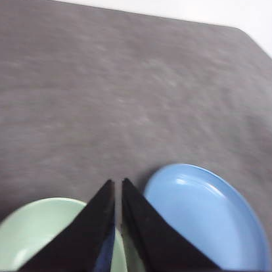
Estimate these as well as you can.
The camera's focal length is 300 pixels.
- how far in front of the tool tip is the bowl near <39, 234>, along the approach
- About 0.151 m.
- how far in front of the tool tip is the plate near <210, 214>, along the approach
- About 0.269 m.
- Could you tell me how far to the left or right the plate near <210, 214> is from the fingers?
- Right by 0.137 m.
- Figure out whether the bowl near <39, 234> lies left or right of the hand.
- Left.
